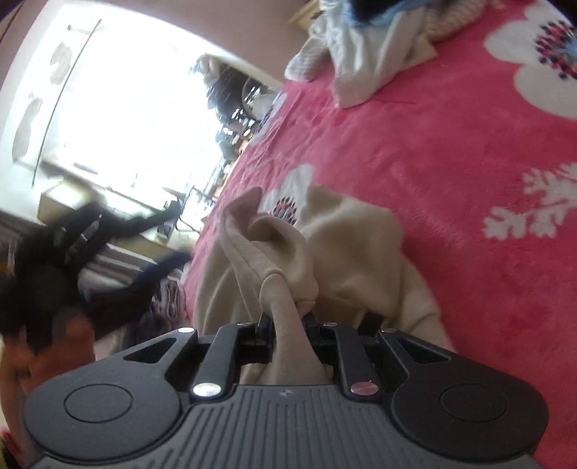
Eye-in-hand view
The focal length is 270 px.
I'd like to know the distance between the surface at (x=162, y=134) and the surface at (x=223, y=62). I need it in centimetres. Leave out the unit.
114.9
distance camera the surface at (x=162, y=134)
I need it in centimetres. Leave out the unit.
231.9
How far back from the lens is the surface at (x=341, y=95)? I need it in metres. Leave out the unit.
0.355
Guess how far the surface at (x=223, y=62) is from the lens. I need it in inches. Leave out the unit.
59.7
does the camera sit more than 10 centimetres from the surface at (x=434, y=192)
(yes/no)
yes
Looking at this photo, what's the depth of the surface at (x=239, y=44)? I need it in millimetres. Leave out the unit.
1215
